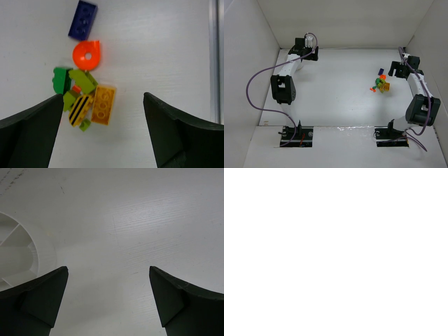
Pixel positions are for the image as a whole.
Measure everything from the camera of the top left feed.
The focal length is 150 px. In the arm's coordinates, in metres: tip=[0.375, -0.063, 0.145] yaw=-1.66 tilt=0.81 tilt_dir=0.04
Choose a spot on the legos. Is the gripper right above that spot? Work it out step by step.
Legos: pixel (80, 80)
Where the gripper would land: (115, 82)
Error right in the picture: about -0.052 m
Error up in the picture: about 0.006 m
Picture right, in the arm's axes = (cos(yaw), sin(yaw)) = (cos(-1.66), sin(-1.66)) = (-0.089, -0.996)
Picture up, in the arm's axes = (-sin(yaw), cos(yaw)) = (0.996, -0.089)
Move = error right * picture right + error up * picture up = -0.052 * (-0.089, -0.996) + 0.006 * (0.996, -0.089) = (0.011, 0.051) m
Target = tip + move = (0.375, -0.063) + (0.011, 0.051) = (0.386, -0.012) m
Length of the move = sqrt(0.011^2 + 0.051^2) = 0.052 m
Lined up (within 0.02 m)? 0.052 >= 0.02, so no
